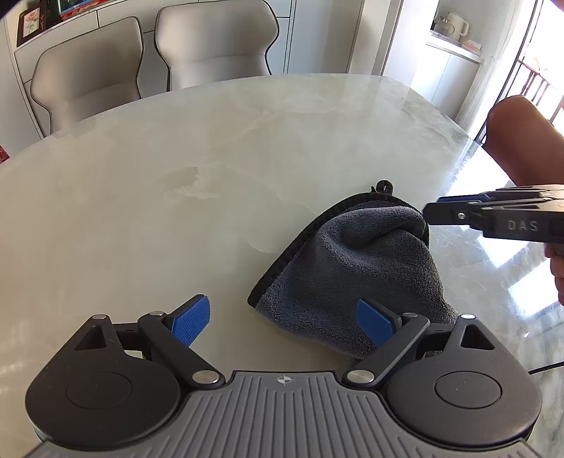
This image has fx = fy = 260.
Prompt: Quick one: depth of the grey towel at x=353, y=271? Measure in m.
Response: 0.185 m

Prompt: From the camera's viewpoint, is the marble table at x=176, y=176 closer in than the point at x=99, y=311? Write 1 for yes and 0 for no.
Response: 0

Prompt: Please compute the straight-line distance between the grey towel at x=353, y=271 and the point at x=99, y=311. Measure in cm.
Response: 21.1 cm

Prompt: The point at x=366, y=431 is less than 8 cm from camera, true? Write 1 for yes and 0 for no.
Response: 1

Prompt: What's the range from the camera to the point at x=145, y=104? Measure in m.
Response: 0.361 m

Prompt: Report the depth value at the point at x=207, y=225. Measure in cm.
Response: 23.8 cm

